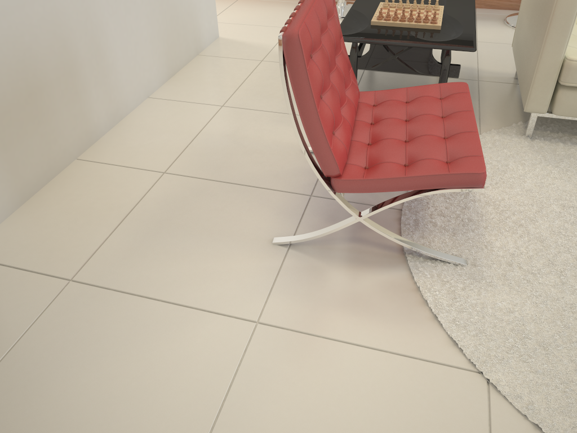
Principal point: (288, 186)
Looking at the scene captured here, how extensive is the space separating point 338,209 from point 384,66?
917 mm

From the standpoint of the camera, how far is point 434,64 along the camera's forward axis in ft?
8.14

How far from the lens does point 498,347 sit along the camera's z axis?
1491 millimetres

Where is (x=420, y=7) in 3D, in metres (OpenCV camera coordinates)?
(0.74, -1.00, 2.79)

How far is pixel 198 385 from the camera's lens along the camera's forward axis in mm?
1417

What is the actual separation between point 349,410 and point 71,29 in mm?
1967

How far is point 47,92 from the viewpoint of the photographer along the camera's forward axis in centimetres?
217

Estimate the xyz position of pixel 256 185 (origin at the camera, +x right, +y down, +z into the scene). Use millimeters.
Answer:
(-141, -6, 2205)

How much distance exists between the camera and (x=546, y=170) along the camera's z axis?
2.23 metres

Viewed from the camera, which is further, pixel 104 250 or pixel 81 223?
pixel 81 223

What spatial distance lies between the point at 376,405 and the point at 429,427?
0.14m

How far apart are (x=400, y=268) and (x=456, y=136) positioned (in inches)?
19.8

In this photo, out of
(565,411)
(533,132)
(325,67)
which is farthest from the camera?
(533,132)

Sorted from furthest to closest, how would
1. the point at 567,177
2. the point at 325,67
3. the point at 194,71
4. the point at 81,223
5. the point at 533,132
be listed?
1. the point at 194,71
2. the point at 533,132
3. the point at 567,177
4. the point at 81,223
5. the point at 325,67

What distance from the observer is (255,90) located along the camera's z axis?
118 inches

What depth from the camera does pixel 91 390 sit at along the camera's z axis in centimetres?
141

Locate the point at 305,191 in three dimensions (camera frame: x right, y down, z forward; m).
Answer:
(0.07, 0.02, 2.16)

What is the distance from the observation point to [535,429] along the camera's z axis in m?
1.29

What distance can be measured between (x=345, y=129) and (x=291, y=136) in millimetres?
829

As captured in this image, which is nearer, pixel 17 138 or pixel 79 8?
pixel 17 138

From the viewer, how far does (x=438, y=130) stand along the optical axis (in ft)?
5.95

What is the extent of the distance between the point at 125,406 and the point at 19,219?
1059 mm
